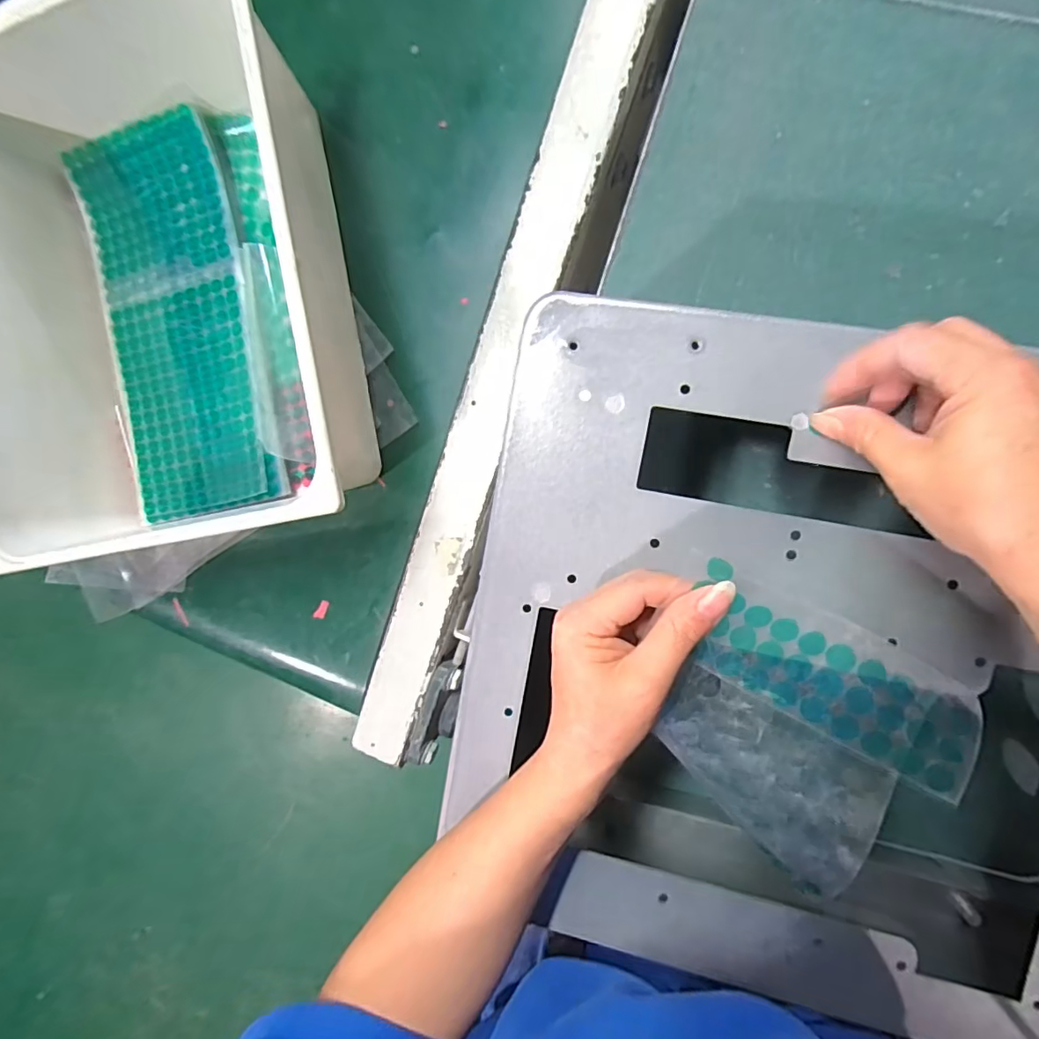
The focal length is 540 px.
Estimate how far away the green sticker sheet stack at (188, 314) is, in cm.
44.1
